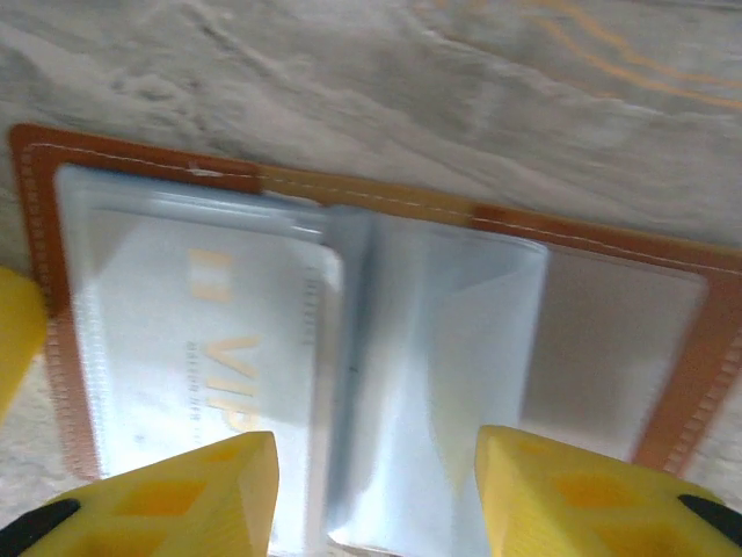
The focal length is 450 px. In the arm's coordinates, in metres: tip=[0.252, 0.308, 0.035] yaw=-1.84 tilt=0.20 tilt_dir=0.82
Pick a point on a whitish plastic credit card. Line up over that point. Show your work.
Whitish plastic credit card: at (209, 337)
Where the gripper would land: (388, 403)
Offset right in the picture ≈ -0.040 m
Offset up in the picture ≈ 0.019 m
Picture right, in the arm's axes = (cos(yaw), sin(yaw)) = (cos(-1.84), sin(-1.84)) = (-0.266, -0.964)
Picture up, in the arm's axes = (-sin(yaw), cos(yaw)) = (0.964, -0.266)
Move = offset right × picture right + offset up × picture up = -0.040 × (-0.266, -0.964) + 0.019 × (0.964, -0.266) = (0.029, 0.034) m
Goal = tip + move = (0.252, 0.308) + (0.029, 0.034) = (0.281, 0.342) m
Length of the move = √(0.029² + 0.034²) = 0.045 m
Lined up to begin with (within 0.02 m)? 0.045 ≥ 0.02, so no
